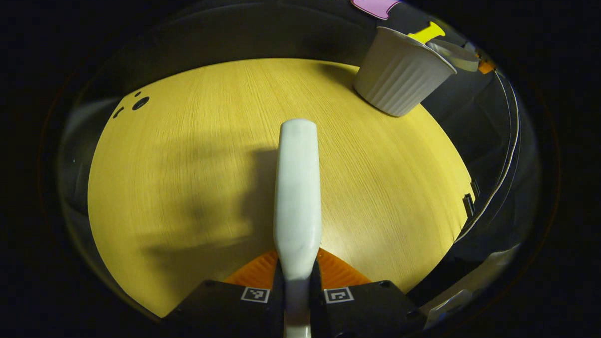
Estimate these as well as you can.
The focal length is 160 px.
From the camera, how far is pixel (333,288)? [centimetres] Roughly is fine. 6 centimetres.
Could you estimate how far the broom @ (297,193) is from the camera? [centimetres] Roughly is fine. 11 centimetres.
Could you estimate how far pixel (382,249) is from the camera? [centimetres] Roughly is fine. 18 centimetres.
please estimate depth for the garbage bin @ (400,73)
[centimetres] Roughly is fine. 21 centimetres.
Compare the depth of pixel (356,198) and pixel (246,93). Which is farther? Pixel (246,93).
